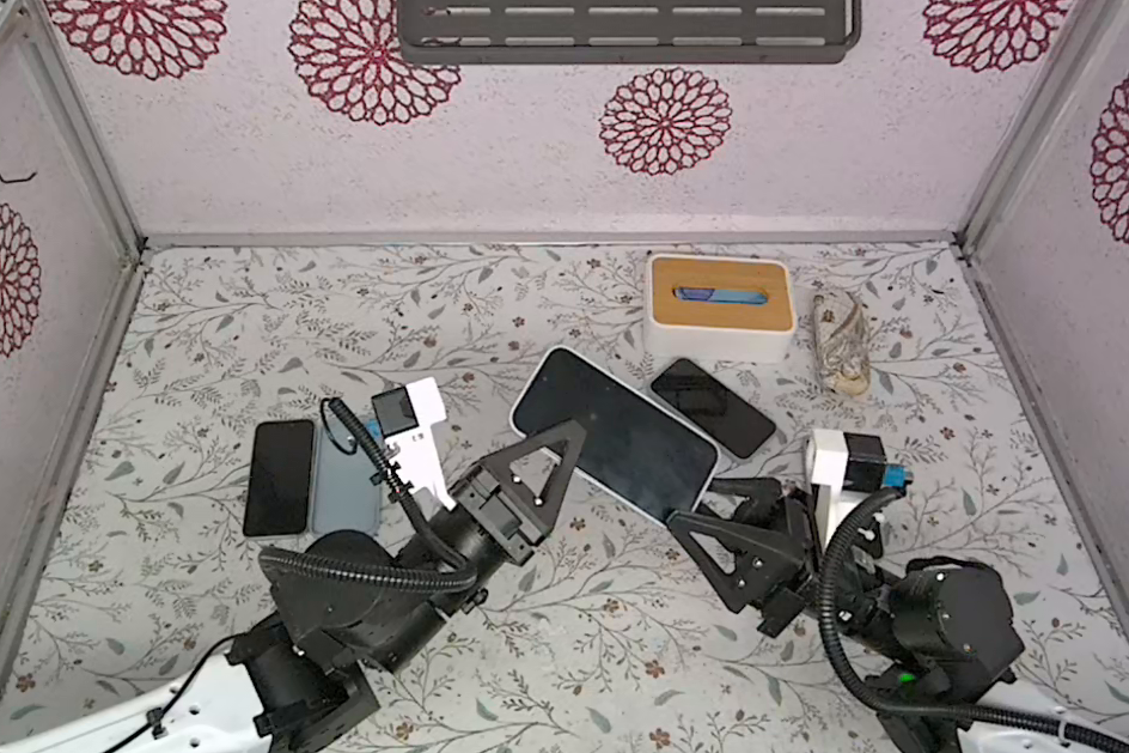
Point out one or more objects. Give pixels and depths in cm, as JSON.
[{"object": "black phone pale green case", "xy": [278, 501], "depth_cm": 97.6}, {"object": "white tissue box wooden lid", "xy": [740, 310], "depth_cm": 108.3}, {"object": "map print glasses case", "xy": [842, 333], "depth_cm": 109.5}, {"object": "black phone white case", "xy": [634, 441], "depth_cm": 63.9}]
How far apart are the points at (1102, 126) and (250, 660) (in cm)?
106.3
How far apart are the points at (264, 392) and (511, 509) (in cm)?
58.0
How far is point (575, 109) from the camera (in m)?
1.12
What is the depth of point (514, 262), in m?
1.22
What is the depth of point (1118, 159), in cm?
99.9
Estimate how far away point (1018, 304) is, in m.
1.19
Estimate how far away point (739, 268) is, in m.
1.13
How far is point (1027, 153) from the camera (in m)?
1.14
